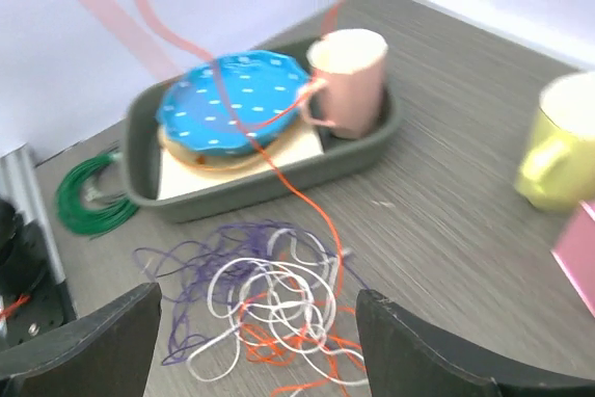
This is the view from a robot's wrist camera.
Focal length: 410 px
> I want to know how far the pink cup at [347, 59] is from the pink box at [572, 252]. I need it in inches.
11.9 inches
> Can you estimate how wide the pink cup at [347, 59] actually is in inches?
3.3 inches
